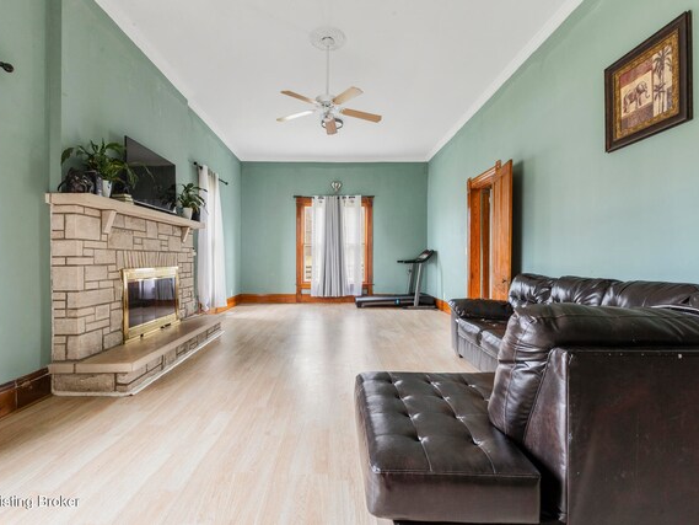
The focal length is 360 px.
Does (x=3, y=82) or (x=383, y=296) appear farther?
(x=383, y=296)

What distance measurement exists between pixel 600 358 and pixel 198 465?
5.49ft

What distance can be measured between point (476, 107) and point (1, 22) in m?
4.86

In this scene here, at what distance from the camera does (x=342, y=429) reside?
2062 millimetres

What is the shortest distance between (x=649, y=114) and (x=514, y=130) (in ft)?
6.26

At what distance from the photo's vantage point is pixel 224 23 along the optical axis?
3.15 m

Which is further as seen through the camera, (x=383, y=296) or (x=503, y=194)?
(x=383, y=296)

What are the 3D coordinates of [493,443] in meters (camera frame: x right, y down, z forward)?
(0.42, 0.53, 1.09)

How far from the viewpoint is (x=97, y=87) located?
286 centimetres

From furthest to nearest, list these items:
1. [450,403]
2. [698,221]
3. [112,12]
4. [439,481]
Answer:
1. [112,12]
2. [698,221]
3. [450,403]
4. [439,481]

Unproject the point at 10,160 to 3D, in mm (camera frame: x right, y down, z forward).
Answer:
(-2103, -632, 2171)

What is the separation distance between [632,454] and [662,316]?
15.1 inches

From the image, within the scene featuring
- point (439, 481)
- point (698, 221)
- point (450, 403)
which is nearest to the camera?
point (439, 481)

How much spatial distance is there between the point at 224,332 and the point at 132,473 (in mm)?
3092

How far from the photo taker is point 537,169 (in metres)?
3.62

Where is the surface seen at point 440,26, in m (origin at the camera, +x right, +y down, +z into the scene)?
(0.80, -2.09, 3.26)

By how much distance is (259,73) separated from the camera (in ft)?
13.1

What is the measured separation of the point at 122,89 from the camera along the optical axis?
319 cm

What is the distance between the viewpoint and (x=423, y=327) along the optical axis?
16.9 feet

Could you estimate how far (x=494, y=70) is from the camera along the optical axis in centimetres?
410

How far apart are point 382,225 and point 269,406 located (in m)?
5.84

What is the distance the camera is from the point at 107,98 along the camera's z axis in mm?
2994

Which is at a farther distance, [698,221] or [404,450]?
[698,221]
